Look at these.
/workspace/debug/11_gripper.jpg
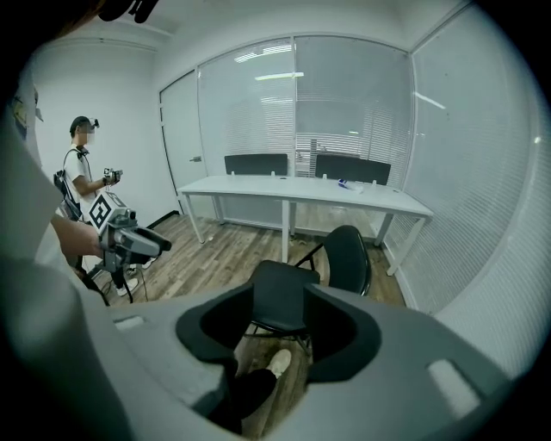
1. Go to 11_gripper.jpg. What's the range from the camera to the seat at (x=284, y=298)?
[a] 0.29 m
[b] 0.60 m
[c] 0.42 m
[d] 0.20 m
[b]
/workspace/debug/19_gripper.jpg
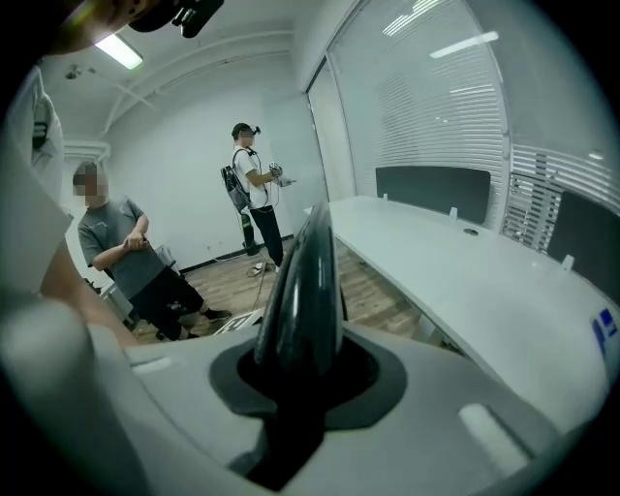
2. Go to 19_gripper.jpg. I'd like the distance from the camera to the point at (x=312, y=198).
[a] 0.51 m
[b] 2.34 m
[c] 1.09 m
[b]
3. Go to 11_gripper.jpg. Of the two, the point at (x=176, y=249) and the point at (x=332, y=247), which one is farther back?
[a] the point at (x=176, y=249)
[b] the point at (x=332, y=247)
[a]
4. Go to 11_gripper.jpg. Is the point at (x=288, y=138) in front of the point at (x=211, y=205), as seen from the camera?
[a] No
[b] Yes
[b]
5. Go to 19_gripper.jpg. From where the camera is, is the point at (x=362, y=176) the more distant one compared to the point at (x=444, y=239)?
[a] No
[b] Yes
[b]
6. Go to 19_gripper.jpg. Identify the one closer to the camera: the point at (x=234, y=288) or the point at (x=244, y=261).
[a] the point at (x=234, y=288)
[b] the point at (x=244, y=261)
[a]
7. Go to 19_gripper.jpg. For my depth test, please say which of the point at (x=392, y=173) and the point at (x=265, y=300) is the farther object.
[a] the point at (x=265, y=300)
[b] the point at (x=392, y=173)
[a]
